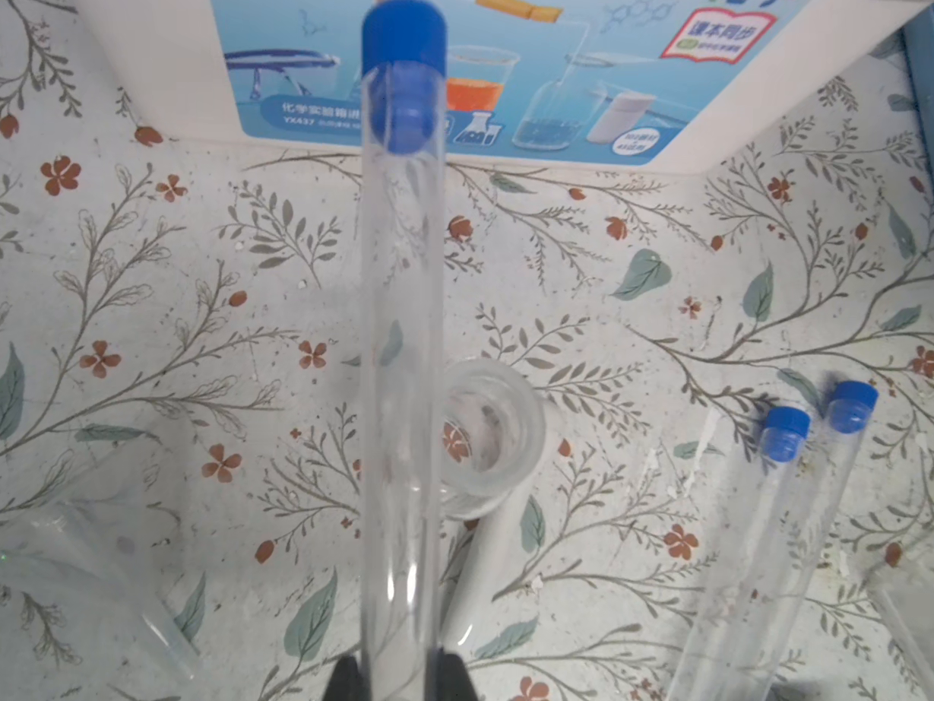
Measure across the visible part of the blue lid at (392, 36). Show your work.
Actual span ≈ 1.4 cm
Edges: (362, 36), (446, 37)
Span in pixels = √((446 - 362)² + (37 - 36)²) = 84 px
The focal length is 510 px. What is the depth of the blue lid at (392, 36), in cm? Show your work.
Distance from the camera = focal length · actual span / span in pixels = 510 · 1.4 / 84 = 8.5 cm
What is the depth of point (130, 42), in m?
0.17
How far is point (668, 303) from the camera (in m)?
0.24
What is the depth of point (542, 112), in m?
0.20
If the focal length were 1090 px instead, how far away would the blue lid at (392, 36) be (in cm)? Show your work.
Distance from the camera = focal length · actual span / span in pixels = 1090 · 1.4 / 84 = 18.2 cm
